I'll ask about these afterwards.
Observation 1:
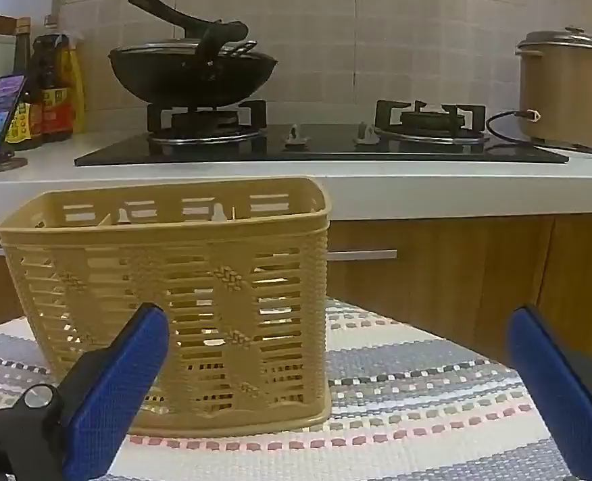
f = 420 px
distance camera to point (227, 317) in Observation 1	21.5 cm
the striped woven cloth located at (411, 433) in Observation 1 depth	24.6 cm
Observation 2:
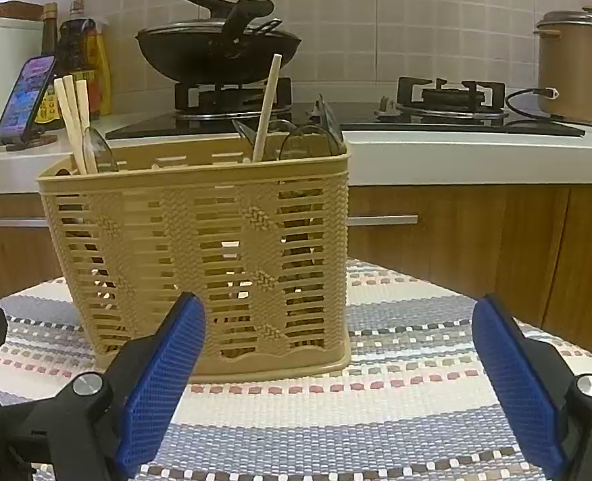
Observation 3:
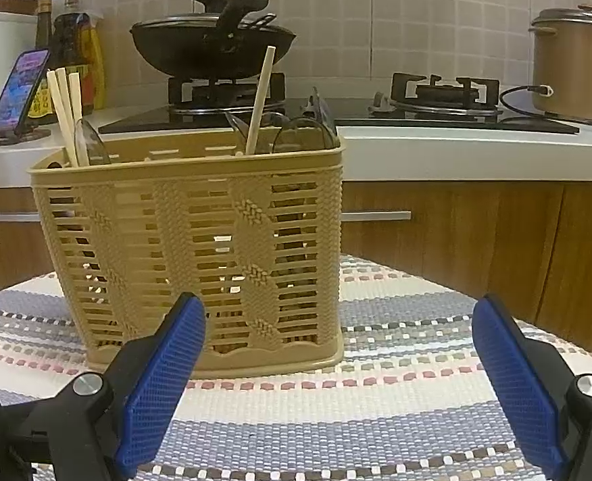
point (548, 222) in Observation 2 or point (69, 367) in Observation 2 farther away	point (548, 222) in Observation 2
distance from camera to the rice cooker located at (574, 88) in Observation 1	64.5 cm
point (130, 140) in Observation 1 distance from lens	70.0 cm
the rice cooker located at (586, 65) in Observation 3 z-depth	62.3 cm
